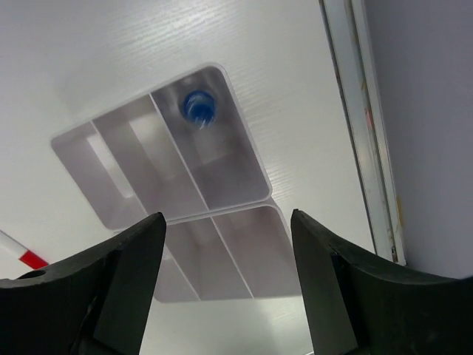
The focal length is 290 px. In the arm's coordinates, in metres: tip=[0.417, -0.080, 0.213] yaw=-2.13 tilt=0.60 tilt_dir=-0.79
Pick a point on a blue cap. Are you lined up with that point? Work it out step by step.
Blue cap: at (199, 107)
Spot straight below the gripper: (208, 151)
Gap right in the image ≈ -0.009 m
Gap up in the image ≈ 0.052 m
Image right, in the arm's axes = (cos(yaw), sin(yaw)) = (cos(-2.13), sin(-2.13)) = (-0.531, -0.848)
Image up, in the arm's axes = (-sin(yaw), cos(yaw)) = (0.848, -0.531)
Move = gap right × image right + gap up × image up = -0.009 × (-0.531, -0.848) + 0.052 × (0.848, -0.531) = (0.049, -0.020) m
New position = tip + move = (0.417, -0.080) + (0.049, -0.020) = (0.466, -0.100) m
Length of the move = √(0.049² + (-0.020)²) = 0.053 m
Lined up (within 0.02 m)? 0.053 ≥ 0.02, so no
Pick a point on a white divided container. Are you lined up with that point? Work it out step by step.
White divided container: at (138, 162)
Spot straight below the gripper: (208, 151)
Gap right in the image ≈ -0.067 m
Gap up in the image ≈ -0.001 m
Image right, in the arm's axes = (cos(yaw), sin(yaw)) = (cos(-2.13), sin(-2.13)) = (-0.531, -0.848)
Image up, in the arm's axes = (-sin(yaw), cos(yaw)) = (0.848, -0.531)
Move = gap right × image right + gap up × image up = -0.067 × (-0.531, -0.848) + (-0.001) × (0.848, -0.531) = (0.035, 0.057) m
New position = tip + move = (0.417, -0.080) + (0.035, 0.057) = (0.452, -0.023) m
Length of the move = √(0.035² + 0.057²) = 0.067 m
Lined up (within 0.02 m)? 0.067 ≥ 0.02, so no
